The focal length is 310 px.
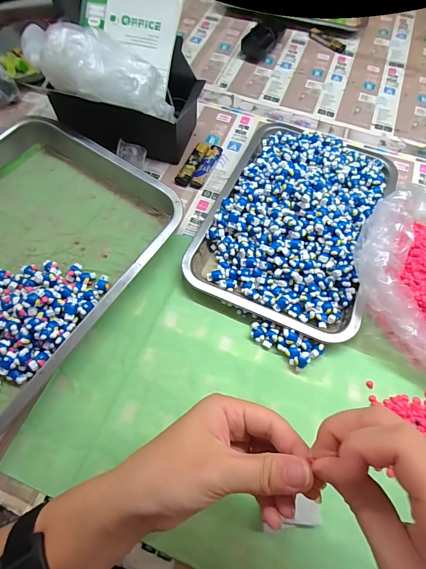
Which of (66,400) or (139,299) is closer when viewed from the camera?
(66,400)

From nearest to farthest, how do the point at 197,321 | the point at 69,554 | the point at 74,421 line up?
the point at 69,554 → the point at 74,421 → the point at 197,321

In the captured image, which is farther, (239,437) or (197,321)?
(197,321)

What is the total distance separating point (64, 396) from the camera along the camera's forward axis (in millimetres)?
316

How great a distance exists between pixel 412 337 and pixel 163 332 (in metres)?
0.261

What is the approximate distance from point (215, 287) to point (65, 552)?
252 millimetres

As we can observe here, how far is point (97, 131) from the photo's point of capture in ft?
1.457

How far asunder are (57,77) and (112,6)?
14.9cm

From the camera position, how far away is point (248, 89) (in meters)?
0.547

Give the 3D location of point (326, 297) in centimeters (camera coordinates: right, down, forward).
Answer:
(13.0, 1.5, 36.1)

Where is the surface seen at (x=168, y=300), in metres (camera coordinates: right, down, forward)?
(-0.053, 0.019, 0.368)

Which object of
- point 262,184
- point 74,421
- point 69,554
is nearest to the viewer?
point 69,554

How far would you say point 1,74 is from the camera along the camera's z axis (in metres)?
0.444

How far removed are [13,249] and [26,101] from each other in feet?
0.858

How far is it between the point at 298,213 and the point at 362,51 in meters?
0.471

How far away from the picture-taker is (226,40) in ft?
2.015

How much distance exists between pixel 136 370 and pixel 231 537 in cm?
16.9

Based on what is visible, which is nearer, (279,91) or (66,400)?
(66,400)

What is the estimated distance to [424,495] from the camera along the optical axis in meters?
0.132

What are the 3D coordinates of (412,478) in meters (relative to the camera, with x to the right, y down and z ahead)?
(0.085, 0.083, 0.134)

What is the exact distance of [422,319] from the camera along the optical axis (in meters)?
0.328

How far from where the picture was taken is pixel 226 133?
0.500m

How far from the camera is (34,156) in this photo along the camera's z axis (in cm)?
42.7
